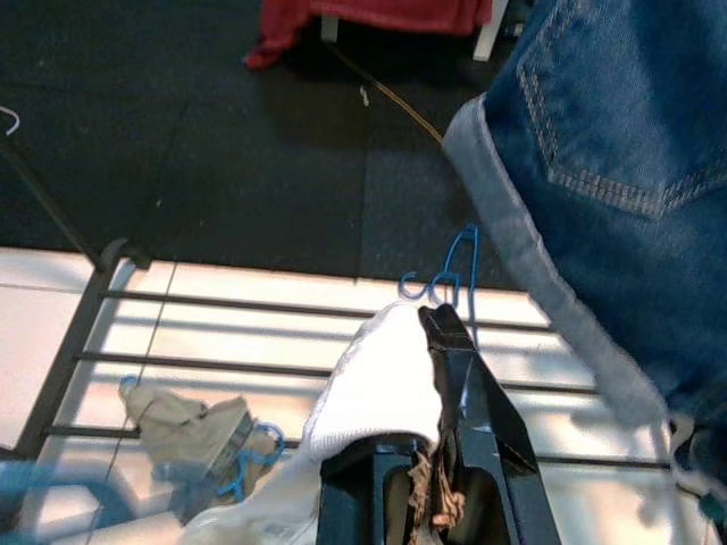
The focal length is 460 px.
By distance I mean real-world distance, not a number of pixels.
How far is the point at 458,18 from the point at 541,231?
40.06 inches

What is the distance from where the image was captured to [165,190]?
100.9 cm

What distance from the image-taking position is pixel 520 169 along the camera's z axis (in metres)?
0.255

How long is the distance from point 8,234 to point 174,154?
365 millimetres

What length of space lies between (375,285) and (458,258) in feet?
0.648

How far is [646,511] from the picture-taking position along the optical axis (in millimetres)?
798

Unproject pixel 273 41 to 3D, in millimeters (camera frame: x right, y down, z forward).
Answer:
(-237, -589, 1195)

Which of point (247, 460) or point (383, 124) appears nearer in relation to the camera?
point (247, 460)

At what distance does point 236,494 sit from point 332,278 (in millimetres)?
434

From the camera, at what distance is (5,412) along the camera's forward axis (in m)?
0.752

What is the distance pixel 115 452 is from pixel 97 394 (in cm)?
10.8

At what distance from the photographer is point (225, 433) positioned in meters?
0.655

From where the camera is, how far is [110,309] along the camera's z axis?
865 mm

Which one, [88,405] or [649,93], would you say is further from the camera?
[88,405]

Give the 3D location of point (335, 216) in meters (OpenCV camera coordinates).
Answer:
(-0.063, -0.113, 1.024)

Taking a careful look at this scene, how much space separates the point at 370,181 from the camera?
1089mm

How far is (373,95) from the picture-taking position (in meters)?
1.245

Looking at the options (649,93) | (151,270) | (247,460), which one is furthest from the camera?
(151,270)

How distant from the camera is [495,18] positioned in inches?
50.85

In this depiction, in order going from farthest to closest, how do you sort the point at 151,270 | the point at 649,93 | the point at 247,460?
1. the point at 151,270
2. the point at 247,460
3. the point at 649,93

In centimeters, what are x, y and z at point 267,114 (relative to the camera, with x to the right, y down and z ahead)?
(-24.6, -39.0, 117.0)

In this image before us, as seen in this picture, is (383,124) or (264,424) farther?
(383,124)

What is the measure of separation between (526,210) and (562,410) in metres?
0.734
